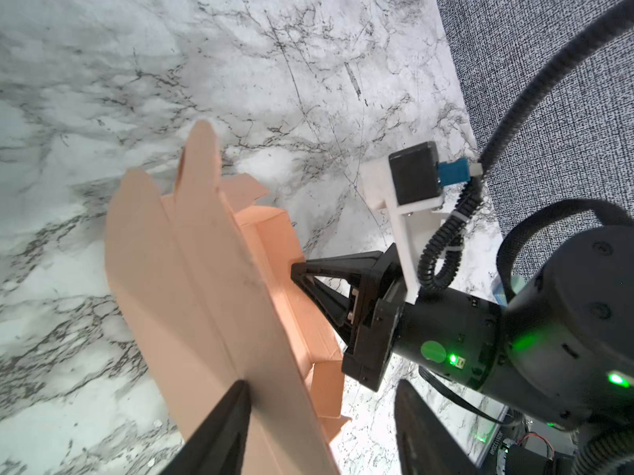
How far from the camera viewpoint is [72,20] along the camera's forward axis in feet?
0.620

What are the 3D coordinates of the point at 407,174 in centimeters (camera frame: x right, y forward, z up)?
(4.6, 13.5, 3.0)

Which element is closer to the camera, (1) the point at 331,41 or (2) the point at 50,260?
(2) the point at 50,260

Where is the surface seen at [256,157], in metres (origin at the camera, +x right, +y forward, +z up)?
(-0.057, 0.255, 0.071)

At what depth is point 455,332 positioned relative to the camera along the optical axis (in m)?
0.153

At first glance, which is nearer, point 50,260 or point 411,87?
point 50,260

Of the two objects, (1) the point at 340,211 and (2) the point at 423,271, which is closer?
(2) the point at 423,271

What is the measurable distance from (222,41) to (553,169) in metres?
0.588

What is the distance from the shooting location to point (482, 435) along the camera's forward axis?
418 millimetres

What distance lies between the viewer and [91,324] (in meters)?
0.175

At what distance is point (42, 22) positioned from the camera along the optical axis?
0.180 metres

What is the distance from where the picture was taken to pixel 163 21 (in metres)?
0.222

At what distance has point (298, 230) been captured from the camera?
271mm

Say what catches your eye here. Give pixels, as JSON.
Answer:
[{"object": "outer panel", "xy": [197, 287]}]

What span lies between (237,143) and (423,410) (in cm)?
23.6

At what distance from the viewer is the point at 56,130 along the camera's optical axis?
0.177 m

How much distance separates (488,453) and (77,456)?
53.3cm
